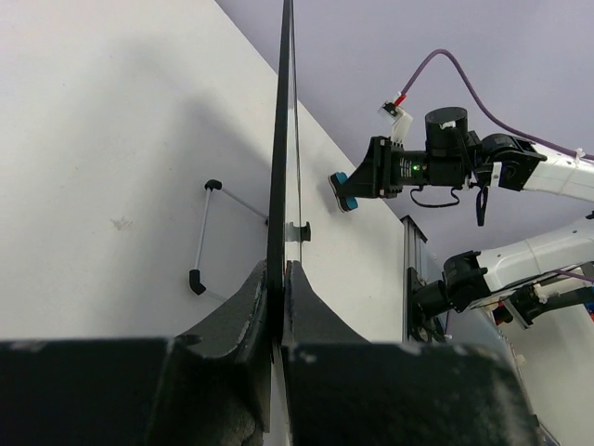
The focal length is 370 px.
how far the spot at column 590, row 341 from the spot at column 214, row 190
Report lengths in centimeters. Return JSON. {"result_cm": 219.7}
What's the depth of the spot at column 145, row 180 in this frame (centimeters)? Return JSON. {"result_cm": 38.3}
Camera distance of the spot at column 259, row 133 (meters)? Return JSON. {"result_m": 0.621}
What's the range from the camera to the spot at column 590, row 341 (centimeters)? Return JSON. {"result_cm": 182.9}
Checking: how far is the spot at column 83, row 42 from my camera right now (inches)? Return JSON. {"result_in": 16.5}
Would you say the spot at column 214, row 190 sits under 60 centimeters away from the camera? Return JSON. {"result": true}
